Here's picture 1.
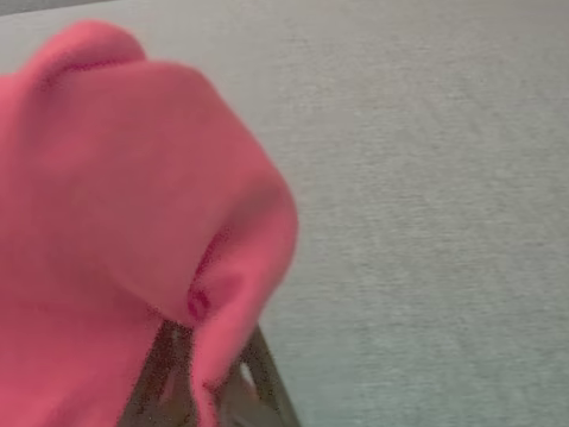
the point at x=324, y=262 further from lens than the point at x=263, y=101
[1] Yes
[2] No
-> 2
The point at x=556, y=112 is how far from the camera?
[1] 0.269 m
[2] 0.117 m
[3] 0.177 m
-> 1
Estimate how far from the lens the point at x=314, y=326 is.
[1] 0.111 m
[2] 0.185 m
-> 2
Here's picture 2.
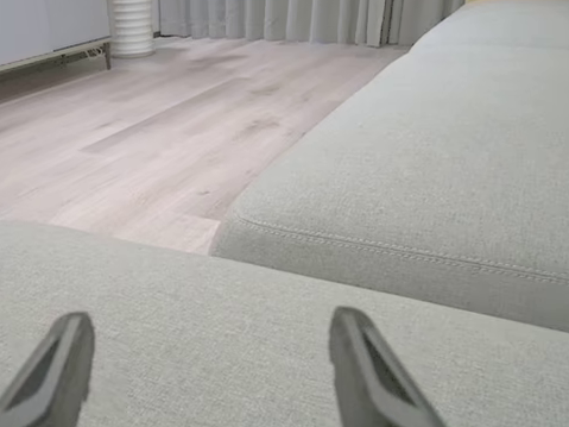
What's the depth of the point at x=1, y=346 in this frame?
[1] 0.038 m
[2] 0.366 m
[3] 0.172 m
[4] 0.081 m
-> 2
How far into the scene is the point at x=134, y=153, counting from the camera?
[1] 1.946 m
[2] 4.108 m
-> 1
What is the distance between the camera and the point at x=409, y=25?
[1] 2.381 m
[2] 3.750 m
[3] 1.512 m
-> 2
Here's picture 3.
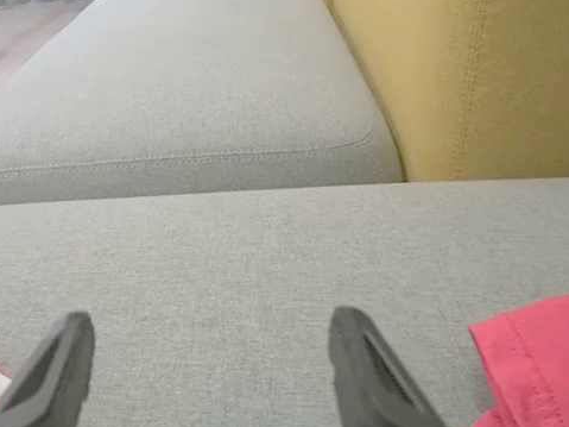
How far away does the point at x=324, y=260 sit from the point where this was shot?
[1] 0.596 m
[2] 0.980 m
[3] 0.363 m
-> 3
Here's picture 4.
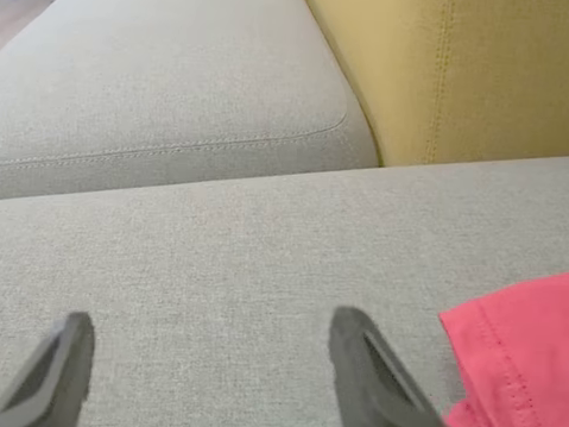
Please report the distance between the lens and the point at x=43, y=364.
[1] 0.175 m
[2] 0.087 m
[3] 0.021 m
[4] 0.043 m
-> 2
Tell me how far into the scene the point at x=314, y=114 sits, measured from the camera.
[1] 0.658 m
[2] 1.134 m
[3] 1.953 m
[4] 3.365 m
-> 1
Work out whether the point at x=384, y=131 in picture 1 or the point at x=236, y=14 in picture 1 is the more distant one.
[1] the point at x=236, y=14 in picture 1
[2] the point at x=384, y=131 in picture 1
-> 1
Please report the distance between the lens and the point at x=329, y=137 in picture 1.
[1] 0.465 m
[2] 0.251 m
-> 2
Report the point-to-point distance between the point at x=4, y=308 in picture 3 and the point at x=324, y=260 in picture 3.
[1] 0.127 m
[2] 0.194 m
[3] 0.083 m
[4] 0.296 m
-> 2
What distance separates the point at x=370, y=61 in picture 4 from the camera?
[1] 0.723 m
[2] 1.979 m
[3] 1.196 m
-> 1
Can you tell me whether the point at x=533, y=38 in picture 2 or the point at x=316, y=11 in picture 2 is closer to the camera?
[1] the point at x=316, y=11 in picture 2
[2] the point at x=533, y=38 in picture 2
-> 2
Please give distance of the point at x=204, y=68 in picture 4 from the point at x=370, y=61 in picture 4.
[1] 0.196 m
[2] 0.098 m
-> 1
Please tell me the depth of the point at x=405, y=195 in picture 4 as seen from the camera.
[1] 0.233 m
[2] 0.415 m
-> 2
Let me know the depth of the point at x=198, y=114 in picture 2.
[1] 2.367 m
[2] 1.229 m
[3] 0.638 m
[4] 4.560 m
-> 1
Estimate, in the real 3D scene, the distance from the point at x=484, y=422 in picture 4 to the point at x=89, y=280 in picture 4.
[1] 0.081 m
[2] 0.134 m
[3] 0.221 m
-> 3
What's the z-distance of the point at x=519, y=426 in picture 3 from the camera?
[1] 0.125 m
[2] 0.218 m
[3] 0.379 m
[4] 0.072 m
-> 2
